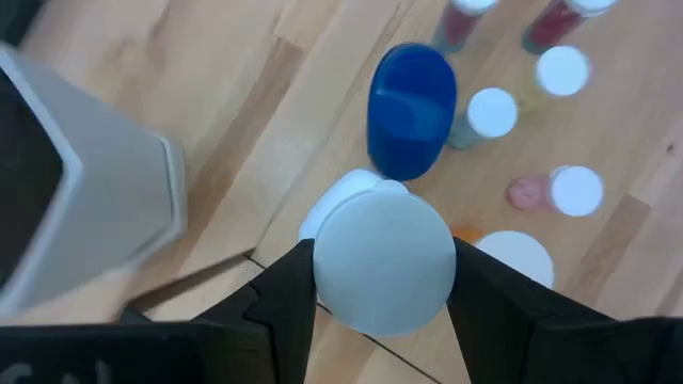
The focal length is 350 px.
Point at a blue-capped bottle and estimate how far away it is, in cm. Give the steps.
Position in the image: (411, 120)
Edge pixels: (368, 106), (452, 118)
Apparent span = sqrt((452 - 368)^2 + (118 - 106)^2) = 85 px
Physical span ≈ 3.9 cm
Distance = focal length * physical span / apparent span = 350 * 3.9 / 85 = 16.1 cm
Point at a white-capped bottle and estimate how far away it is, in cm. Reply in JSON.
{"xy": [384, 259], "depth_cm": 9.4}
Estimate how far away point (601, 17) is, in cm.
24.1
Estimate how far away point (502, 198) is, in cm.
24.2
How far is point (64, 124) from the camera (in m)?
0.169
